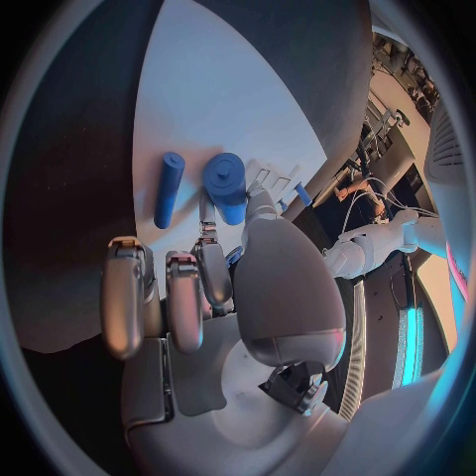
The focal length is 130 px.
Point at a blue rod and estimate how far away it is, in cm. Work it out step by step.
Location: (169, 189)
Endpoints: (160, 228), (175, 153)
Apparent size = √((175 − 160)² + (228 − 153)²) = 76 px
True size ≈ 5.1 cm
Distance = focal length × true size ÷ apparent size = 130 × 5.1 ÷ 76 = 8.7 cm
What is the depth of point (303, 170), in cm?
22.7
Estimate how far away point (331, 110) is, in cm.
12.8
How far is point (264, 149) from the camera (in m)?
0.124
